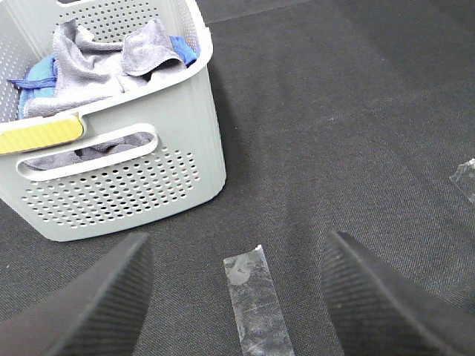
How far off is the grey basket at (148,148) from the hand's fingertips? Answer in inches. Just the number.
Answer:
9.2
